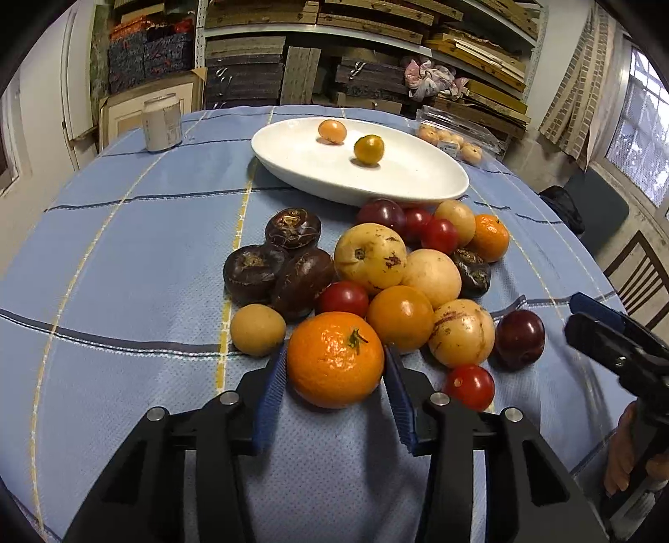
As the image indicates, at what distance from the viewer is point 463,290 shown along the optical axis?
6.94 inches

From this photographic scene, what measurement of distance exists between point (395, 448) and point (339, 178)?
0.251 metres

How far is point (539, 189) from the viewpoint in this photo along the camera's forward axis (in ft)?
3.935

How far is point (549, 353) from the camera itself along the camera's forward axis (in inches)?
6.24

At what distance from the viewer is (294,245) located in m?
0.171

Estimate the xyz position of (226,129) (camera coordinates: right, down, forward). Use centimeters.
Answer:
(-19.1, -27.1, 36.2)

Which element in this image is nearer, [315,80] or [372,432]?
[372,432]

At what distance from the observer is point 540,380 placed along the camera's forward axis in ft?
0.464

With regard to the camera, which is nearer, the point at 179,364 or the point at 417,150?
the point at 179,364

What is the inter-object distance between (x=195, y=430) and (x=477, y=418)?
0.299ft

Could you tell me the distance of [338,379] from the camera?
9.7cm

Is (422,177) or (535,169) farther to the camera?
(535,169)

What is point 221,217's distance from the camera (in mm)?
203

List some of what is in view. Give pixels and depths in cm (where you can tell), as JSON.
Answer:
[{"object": "pale can", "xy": [162, 123], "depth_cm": 26.3}, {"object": "white oval plate", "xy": [293, 166]}, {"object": "small orange fruit", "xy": [332, 131], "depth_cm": 31.3}, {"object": "chair", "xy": [639, 267]}, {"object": "large orange mandarin", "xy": [335, 367], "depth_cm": 9.8}, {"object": "blue checked tablecloth", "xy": [125, 258], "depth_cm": 15.9}]

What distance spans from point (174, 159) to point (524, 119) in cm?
181.8

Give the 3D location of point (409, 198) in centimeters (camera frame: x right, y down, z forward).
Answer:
(5.8, -6.8, 19.0)

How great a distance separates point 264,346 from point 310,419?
4.4 cm

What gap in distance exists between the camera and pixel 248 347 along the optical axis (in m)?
0.122
